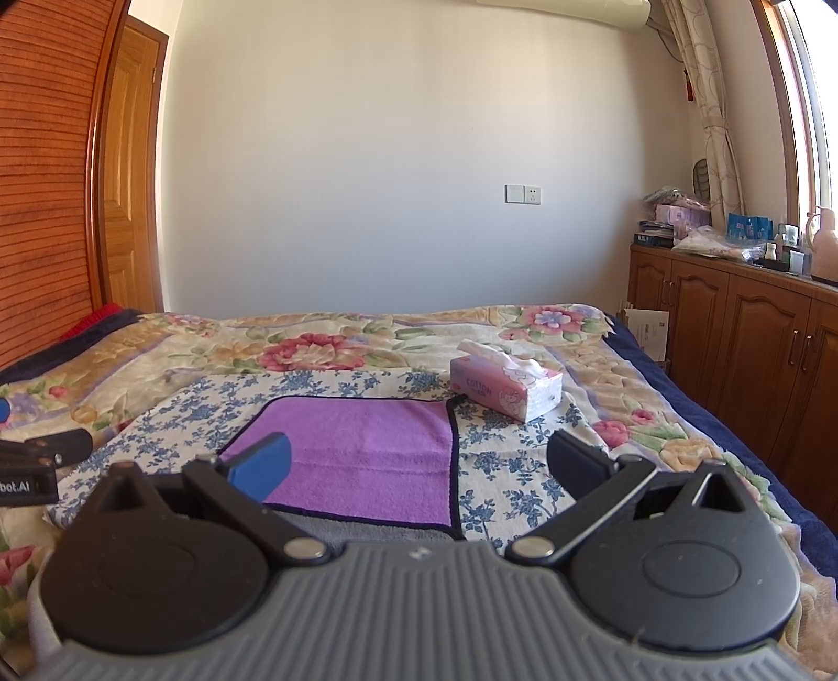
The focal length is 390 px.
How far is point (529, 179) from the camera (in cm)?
171.3
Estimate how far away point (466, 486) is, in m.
0.396
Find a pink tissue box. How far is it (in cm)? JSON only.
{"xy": [522, 396], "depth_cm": 52.0}
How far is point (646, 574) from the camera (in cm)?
4.4
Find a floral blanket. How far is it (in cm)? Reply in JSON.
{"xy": [126, 379], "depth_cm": 66.4}
